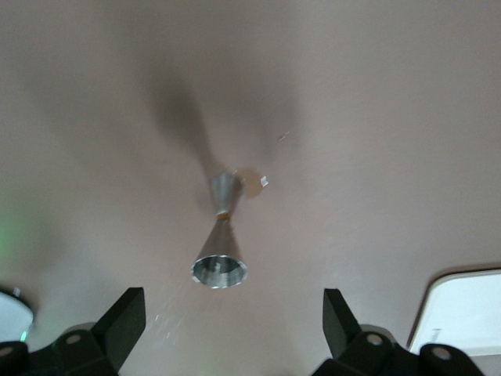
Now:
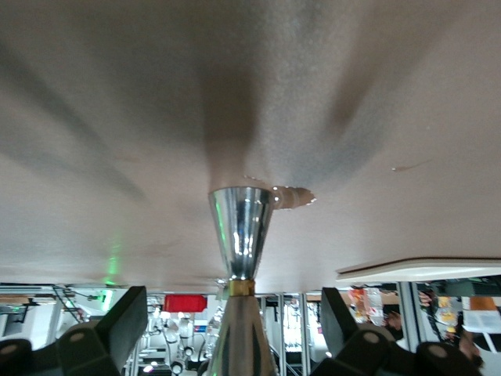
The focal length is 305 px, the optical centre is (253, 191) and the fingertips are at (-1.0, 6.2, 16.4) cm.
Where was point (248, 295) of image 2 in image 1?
[224, 220]
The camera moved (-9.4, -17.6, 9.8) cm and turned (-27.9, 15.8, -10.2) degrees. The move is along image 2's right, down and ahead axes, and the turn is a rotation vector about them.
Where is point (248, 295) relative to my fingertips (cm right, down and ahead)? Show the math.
In image 1: (224, 220)
Lens distortion: small
Without the rotation = (224, 220) rotated by (27.9, -15.8, 10.2) degrees = (136, 46)
Shift in y = 46 - 295 = -249 px
Pixels from centre = 46 - 191 = -145 px
Depth = (focal length * move down - pixels from centre * move ahead) / shift = (305 * (-17.6) - (-145) * 9.8) / (-249) = (-5368 - (-1421)) / (-249) = -3947 / (-249) = 15.9 cm
Right of the camera = (x - centre x) * depth / focal length = (248 - 253) * 15.9 / 305 = -0.3 cm
Down from the camera = (y - centre y) * depth / focal length = (295 - 191) * 15.9 / 305 = 5.4 cm
From the fingertips = (right, down, depth) - fingertips = (-0.3, 5.4, 15.9) - (-1.0, 6.2, 16.4) = (0.7, -0.8, -0.5) cm
Between the fingers? yes
